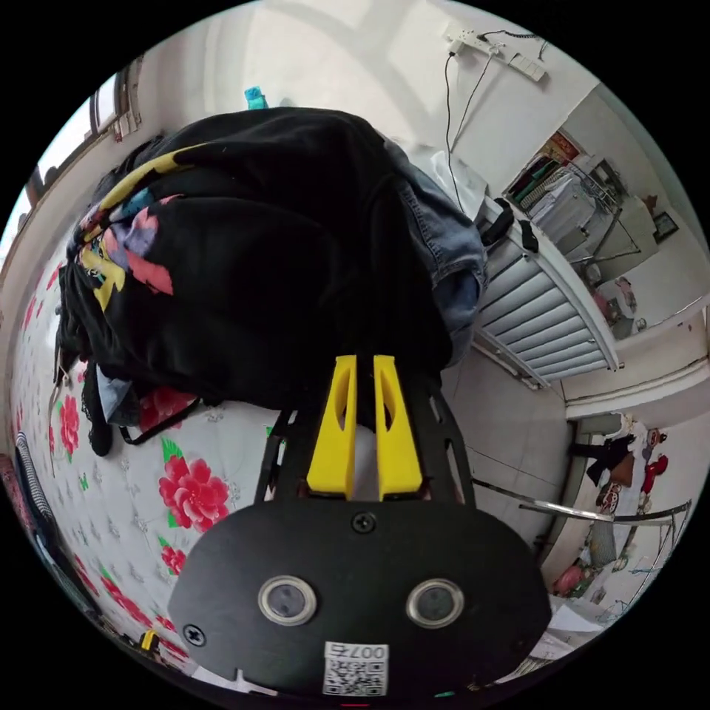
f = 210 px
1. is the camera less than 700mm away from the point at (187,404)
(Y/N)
Y
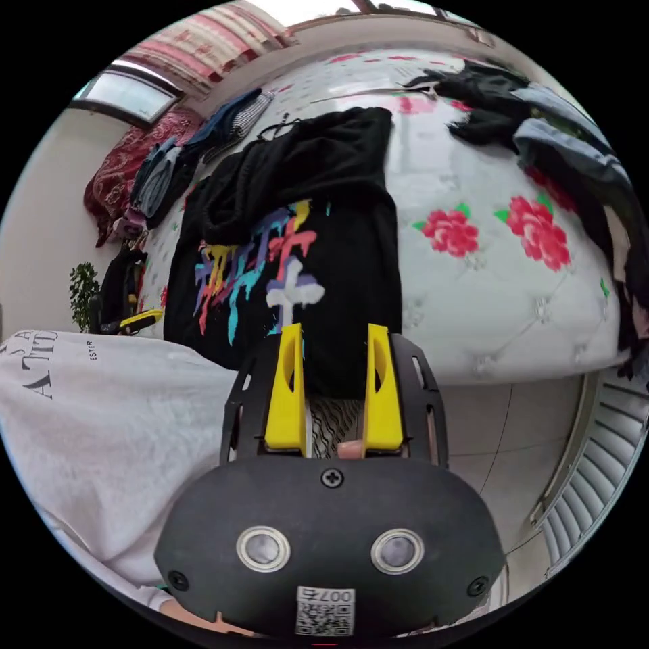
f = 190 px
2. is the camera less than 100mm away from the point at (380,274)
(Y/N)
N
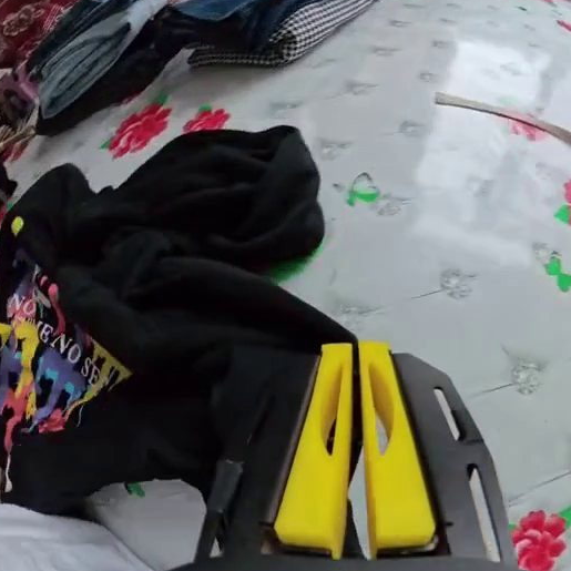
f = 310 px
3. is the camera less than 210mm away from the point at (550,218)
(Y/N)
N
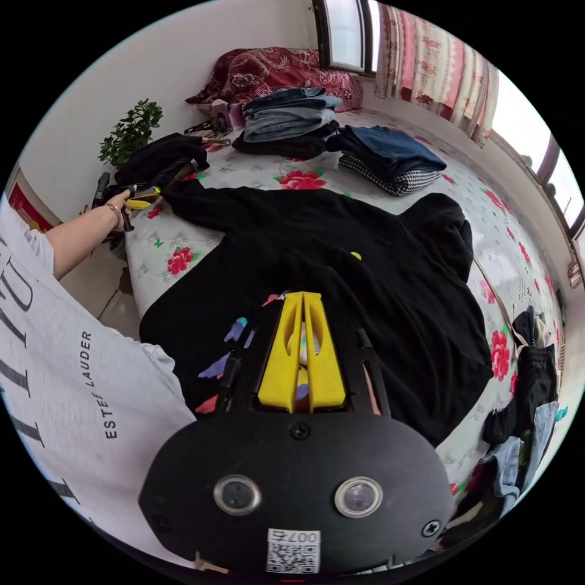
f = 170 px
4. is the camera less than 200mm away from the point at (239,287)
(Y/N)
N
